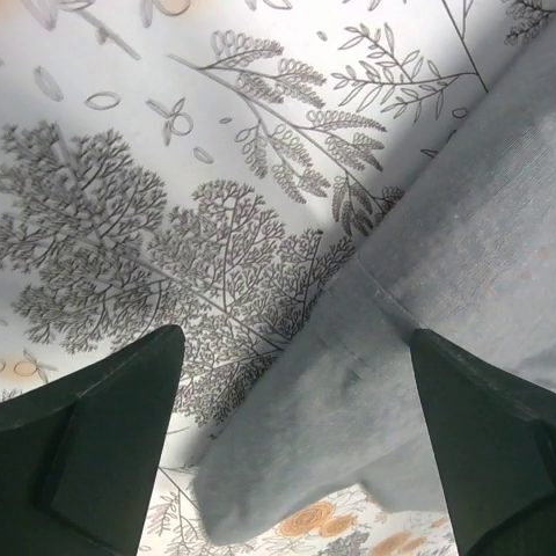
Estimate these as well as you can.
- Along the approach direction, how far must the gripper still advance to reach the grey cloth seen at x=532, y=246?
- 3 cm.
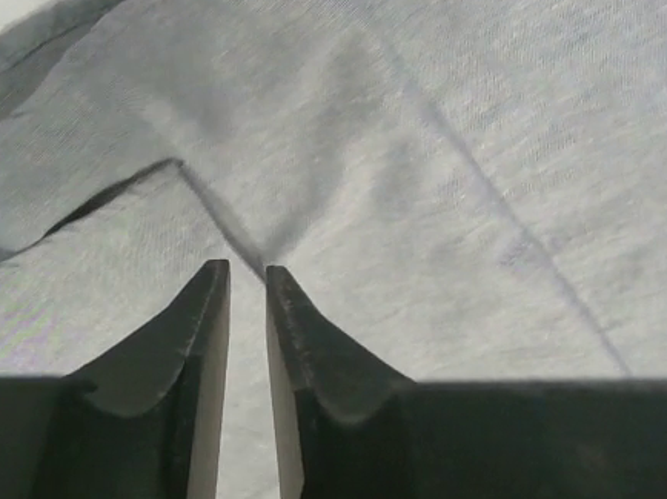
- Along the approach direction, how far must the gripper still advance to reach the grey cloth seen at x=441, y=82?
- 4 cm.
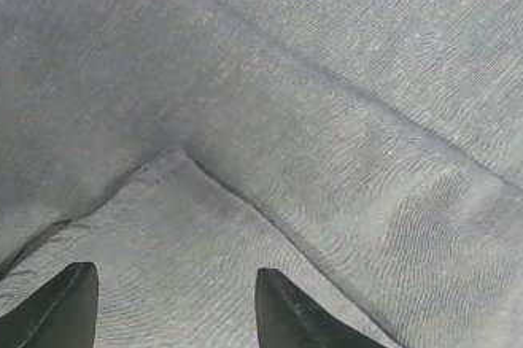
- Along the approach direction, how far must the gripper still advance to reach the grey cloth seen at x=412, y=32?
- 4 cm.
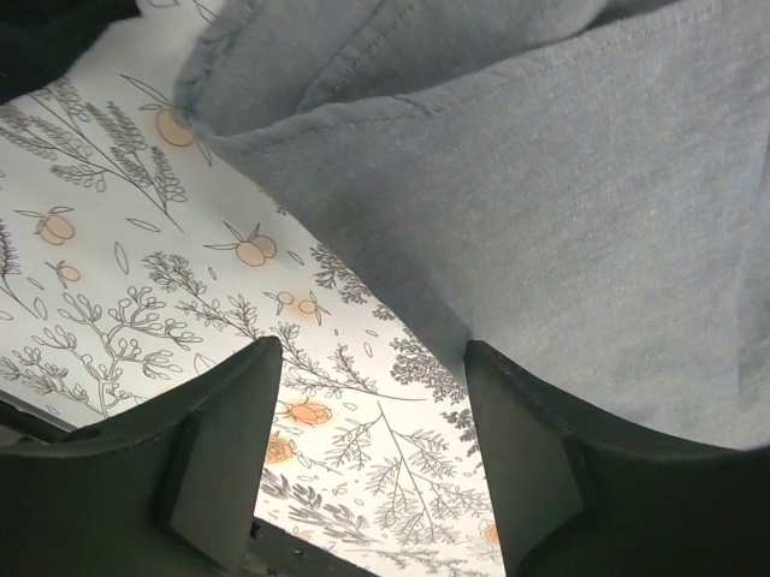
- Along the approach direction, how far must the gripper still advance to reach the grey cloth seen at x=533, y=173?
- 3 cm.
